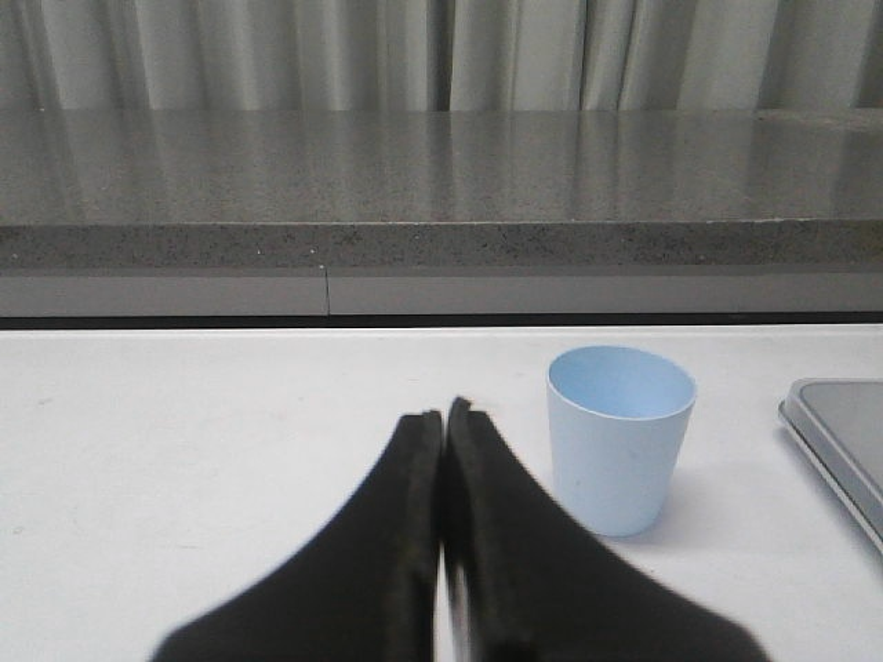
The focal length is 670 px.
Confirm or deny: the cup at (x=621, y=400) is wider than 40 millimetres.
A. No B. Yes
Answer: B. Yes
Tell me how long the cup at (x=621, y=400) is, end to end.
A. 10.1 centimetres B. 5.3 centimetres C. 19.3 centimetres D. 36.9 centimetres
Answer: A. 10.1 centimetres
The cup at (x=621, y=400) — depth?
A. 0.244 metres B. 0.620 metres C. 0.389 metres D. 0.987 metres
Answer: C. 0.389 metres
